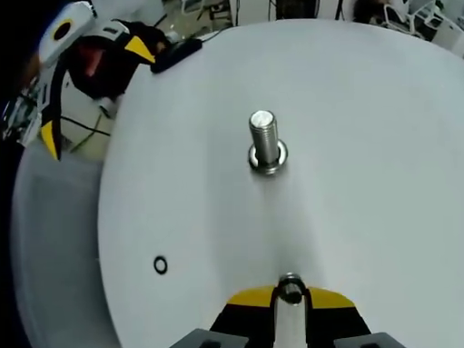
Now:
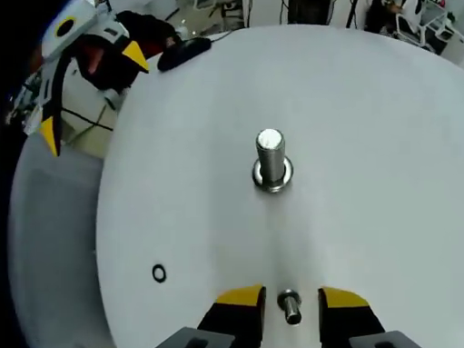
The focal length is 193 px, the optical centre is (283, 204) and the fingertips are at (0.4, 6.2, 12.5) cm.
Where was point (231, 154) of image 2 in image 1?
[226, 144]
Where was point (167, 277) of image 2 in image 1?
[168, 268]
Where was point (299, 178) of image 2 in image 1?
[293, 162]
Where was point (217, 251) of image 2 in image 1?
[216, 238]
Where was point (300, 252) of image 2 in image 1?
[299, 235]
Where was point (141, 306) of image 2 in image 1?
[145, 301]
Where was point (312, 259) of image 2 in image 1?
[313, 241]
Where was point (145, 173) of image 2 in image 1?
[144, 168]
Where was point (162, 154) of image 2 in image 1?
[159, 150]
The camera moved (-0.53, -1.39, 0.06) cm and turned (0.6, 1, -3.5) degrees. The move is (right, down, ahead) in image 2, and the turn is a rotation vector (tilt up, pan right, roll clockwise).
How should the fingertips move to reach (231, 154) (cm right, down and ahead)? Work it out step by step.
Match in image 1: (226, 144)
Lens distortion: too large to triangulate
Depth by eye: about 19.0 cm
Right of the camera: about -5.4 cm
Down from the camera: about -5.2 cm
Offset = (right, down, depth) - fingertips = (-5.4, -5.2, 19.0) - (0.4, 6.2, 12.5) = (-5.8, -11.4, 6.5) cm
Between the fingers? no
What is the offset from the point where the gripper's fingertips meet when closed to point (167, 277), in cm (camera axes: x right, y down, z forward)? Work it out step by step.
Match in image 1: (168, 268)
Lens distortion: too large to triangulate
Depth by eye: about 15.4 cm
Right of the camera: about -11.4 cm
Down from the camera: about 7.1 cm
Offset = (right, down, depth) - fingertips = (-11.4, 7.1, 15.4) - (0.4, 6.2, 12.5) = (-11.8, 0.9, 2.9) cm
Between the fingers? no
